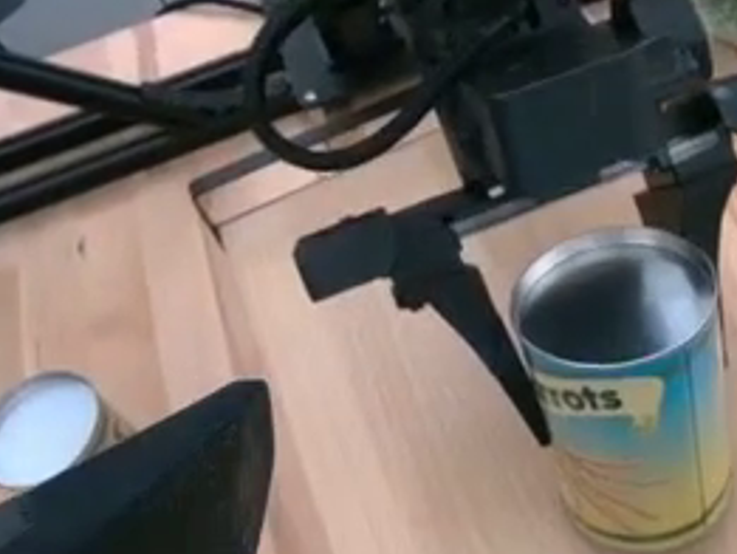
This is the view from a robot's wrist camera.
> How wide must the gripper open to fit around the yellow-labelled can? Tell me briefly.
Around 6.6cm, I'd say.
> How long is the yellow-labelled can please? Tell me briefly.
Estimated 12.1cm.
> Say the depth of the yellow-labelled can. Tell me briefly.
That's 31.3cm.
